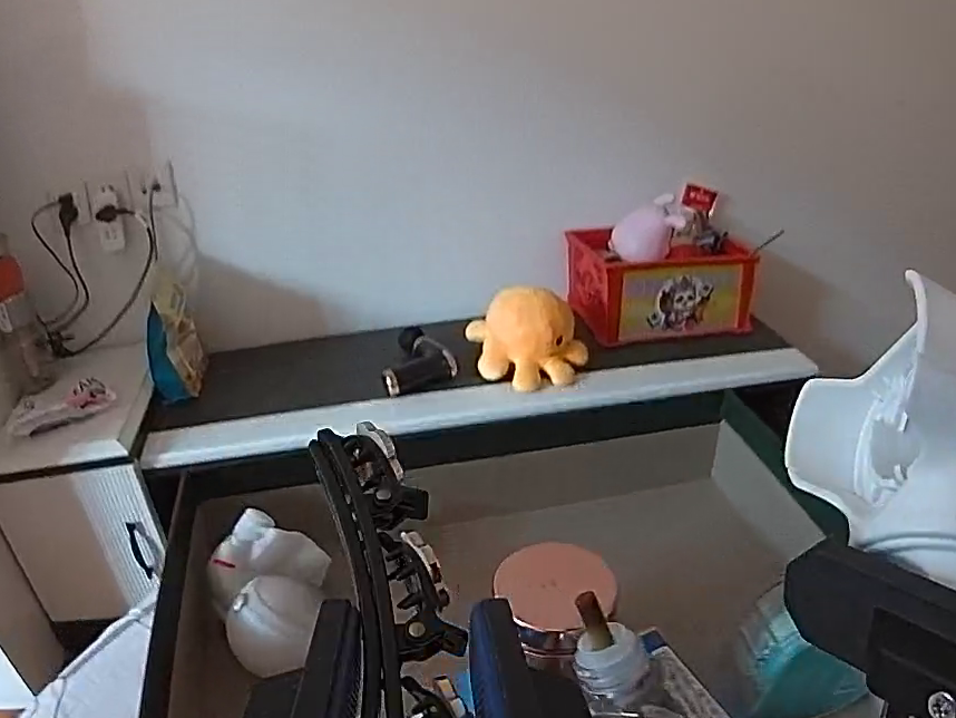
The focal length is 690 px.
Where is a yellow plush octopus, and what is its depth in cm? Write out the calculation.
Pixel: (525, 326)
Endpoints: (480, 356), (574, 323)
Apparent size = sqrt((574 - 480)^2 + (356 - 323)^2) = 100 px
Actual size ≈ 16.0 cm
Distance from the camera = focal length * actual size / apparent size = 690 * 16.0 / 100 = 110.4 cm
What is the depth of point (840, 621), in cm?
8.3
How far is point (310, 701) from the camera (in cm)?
8.6
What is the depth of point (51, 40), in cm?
93.8
